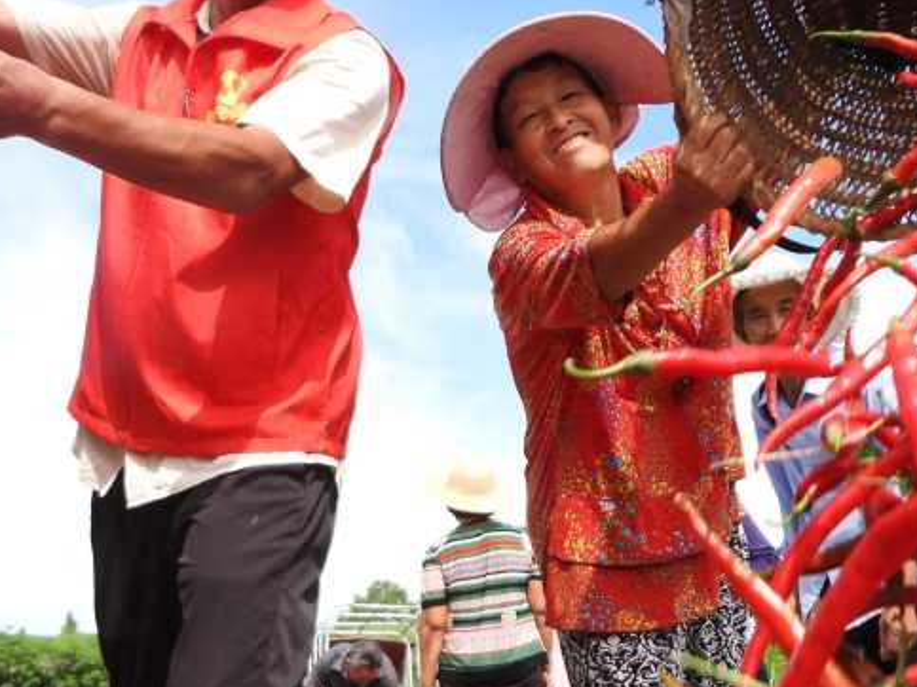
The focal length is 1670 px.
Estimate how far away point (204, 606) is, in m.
2.417
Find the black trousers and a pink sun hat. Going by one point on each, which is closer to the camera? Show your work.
Black trousers: at (217, 640), depth ≈ 239.2 cm
Pink sun hat: at (511, 50), depth ≈ 287.3 cm
Depths: 239.2 < 287.3
Closer: black trousers
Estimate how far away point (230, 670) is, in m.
2.383
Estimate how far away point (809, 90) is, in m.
2.386
